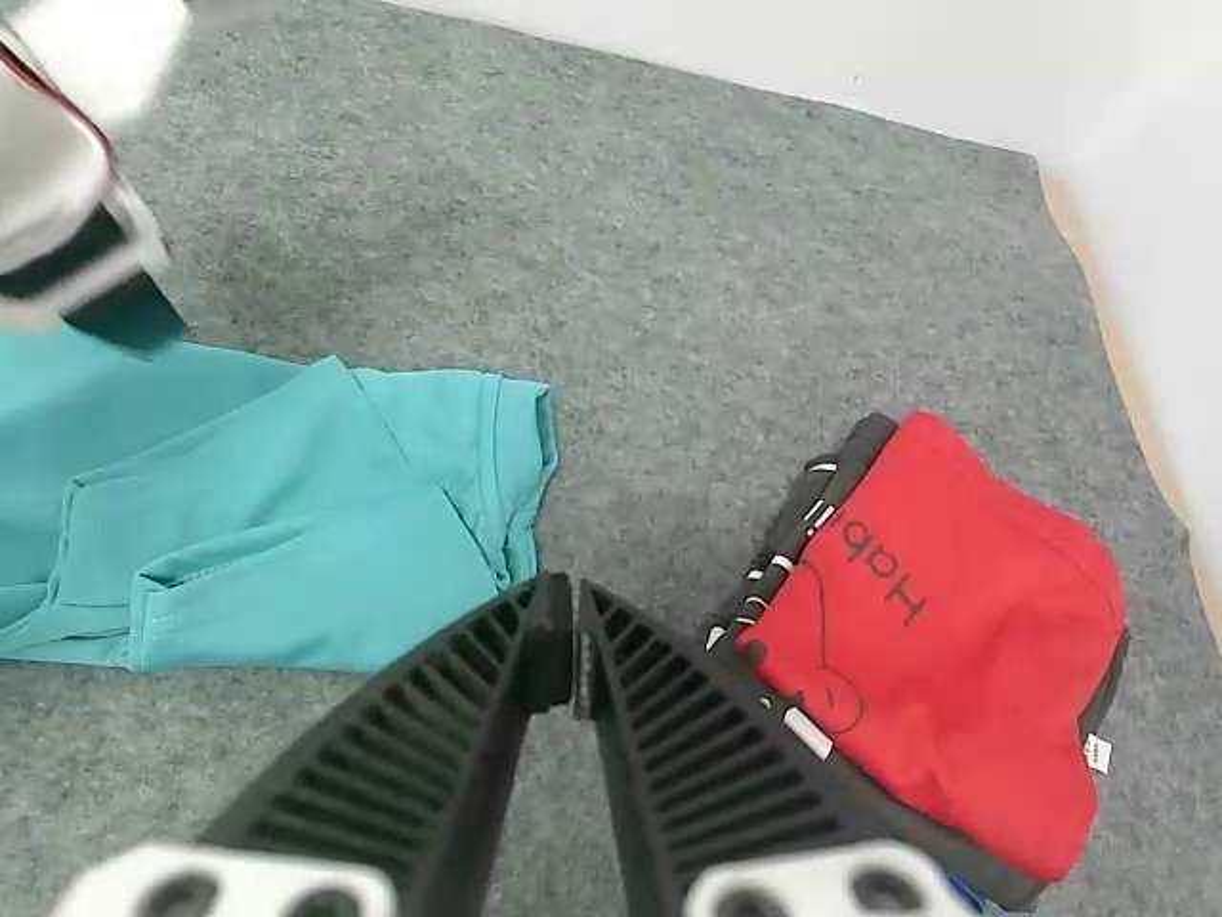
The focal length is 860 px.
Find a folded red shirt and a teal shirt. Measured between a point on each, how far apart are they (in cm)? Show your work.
Folded red shirt: pixel (938, 633), depth ~ 36.3 cm
Teal shirt: pixel (287, 497), depth ~ 33.0 cm
Offset in the image plane ~ 26.8 cm
Depth offset = 36.3 - 33.0 = 3.3 cm
Total distance = sqrt(offset in the image plane**2 + depth offset**2) = sqrt(26.8**2 + 3.3**2) = 27.0 cm
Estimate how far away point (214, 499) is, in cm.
32.4
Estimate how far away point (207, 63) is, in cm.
42.3
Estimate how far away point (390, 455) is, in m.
0.345
